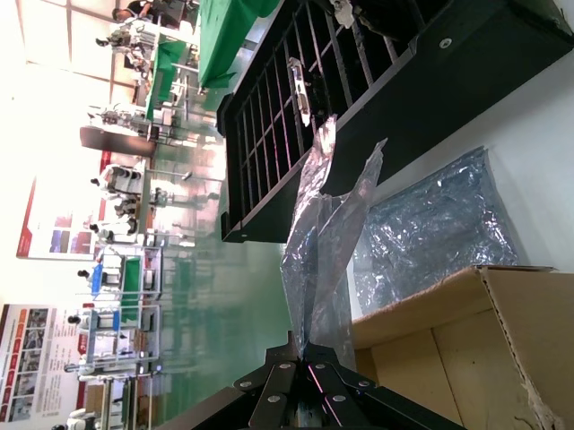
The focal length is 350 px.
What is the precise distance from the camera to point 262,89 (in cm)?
70.5

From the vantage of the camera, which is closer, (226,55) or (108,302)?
(226,55)

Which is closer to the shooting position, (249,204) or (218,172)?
(249,204)

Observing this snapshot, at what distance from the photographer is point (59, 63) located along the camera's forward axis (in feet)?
23.24

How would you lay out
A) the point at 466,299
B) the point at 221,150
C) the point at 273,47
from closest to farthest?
the point at 466,299
the point at 273,47
the point at 221,150

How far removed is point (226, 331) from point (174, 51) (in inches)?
161.37

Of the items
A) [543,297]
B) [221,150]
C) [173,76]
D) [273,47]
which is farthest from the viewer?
[173,76]

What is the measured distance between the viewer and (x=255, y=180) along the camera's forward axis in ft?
2.28

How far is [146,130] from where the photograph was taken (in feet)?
22.82

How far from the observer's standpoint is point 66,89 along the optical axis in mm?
7454

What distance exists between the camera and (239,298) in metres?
3.31

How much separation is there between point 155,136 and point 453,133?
748.4cm

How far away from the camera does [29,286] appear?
21.326 ft

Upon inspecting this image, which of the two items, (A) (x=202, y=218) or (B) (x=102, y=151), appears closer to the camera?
(A) (x=202, y=218)

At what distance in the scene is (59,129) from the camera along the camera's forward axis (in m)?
7.30

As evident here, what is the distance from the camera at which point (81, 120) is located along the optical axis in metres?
7.47

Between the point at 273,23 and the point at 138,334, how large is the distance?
260.45 inches

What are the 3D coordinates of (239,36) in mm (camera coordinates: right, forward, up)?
(-210, 1641, 831)

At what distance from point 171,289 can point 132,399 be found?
5.866 feet

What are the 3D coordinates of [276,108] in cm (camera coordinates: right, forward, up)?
(-1.5, 64.6, 19.2)

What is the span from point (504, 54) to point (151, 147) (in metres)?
8.11

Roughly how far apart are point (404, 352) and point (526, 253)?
21.5 centimetres

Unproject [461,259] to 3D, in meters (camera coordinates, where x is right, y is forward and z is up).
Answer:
(0.208, 0.412, -0.054)
